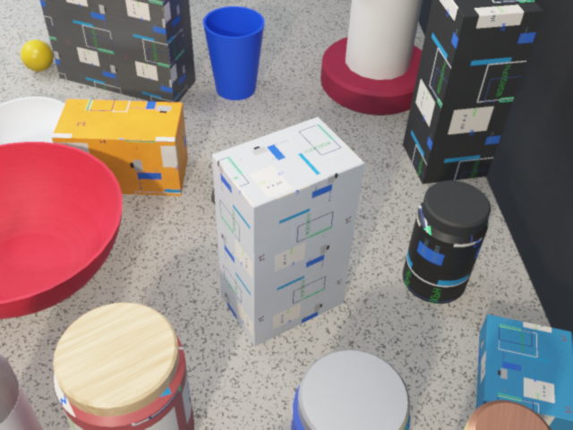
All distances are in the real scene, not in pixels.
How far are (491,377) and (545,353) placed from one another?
0.055 meters

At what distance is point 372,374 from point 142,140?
341mm

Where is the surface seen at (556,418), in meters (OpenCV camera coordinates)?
(0.209, 0.158, 0.509)

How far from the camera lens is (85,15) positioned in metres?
0.758

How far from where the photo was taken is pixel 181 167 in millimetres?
697

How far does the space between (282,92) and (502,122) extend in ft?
0.930

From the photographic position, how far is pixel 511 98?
2.172 feet

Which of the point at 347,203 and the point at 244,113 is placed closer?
the point at 347,203

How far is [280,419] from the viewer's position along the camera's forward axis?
1.739 feet

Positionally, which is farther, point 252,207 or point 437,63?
point 437,63

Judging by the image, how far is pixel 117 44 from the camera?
77.0cm

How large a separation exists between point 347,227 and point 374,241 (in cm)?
14.2

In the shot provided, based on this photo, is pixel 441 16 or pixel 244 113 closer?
pixel 441 16

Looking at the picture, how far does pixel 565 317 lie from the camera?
0.739m

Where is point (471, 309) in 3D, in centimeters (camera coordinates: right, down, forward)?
(17.2, 8.8, 61.2)

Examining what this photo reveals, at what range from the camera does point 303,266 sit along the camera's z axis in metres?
0.533

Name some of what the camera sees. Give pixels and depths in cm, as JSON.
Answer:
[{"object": "box", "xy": [286, 226], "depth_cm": 48.4}, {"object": "jar", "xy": [446, 241], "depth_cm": 54.9}, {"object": "ball", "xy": [37, 55], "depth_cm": 82.5}, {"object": "cup", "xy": [235, 52], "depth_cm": 76.4}]

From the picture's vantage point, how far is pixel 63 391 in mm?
416
